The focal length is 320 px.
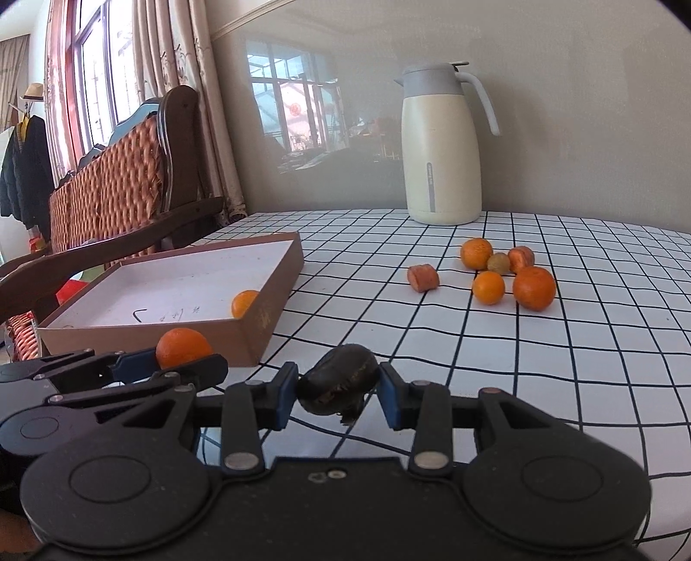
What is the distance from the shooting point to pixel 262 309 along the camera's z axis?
267 millimetres

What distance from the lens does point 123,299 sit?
0.42 m

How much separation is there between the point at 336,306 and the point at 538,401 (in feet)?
0.68

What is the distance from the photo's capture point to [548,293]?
0.767 feet

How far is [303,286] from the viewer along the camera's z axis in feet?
1.22

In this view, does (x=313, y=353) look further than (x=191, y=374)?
Yes

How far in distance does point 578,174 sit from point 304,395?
612mm

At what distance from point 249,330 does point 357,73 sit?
584 mm

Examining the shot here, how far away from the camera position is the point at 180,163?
69.3 cm

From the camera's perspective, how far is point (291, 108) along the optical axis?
2.149ft

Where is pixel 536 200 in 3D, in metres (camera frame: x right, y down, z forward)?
(0.372, -0.176, 0.506)

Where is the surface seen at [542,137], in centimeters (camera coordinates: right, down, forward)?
(36.9, -28.3, 44.8)

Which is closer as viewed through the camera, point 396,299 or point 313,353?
point 313,353

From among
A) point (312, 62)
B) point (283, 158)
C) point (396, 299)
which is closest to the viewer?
point (396, 299)

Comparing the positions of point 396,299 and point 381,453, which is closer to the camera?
point 381,453

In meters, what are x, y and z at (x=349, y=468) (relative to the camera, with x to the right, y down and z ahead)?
(0.002, 0.034, 0.056)

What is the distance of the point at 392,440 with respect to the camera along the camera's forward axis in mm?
169

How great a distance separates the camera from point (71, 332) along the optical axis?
0.26 m

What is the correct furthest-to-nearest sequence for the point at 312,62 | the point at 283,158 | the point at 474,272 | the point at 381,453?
1. the point at 283,158
2. the point at 312,62
3. the point at 474,272
4. the point at 381,453

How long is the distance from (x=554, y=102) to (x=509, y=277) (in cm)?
39.2

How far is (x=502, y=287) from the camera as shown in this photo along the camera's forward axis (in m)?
0.26

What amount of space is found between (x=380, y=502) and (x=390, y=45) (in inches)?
27.39

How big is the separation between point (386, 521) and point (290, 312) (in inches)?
11.24
